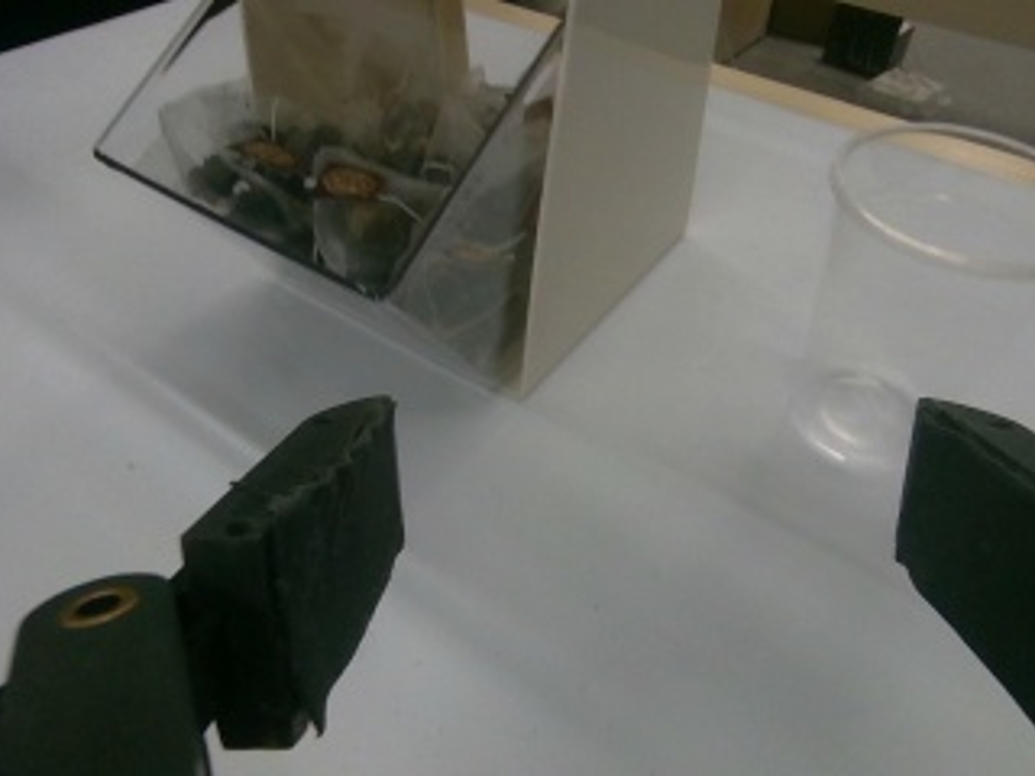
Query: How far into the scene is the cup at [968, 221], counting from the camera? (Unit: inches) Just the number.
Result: 8.4
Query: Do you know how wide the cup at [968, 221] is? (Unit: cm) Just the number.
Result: 6.1
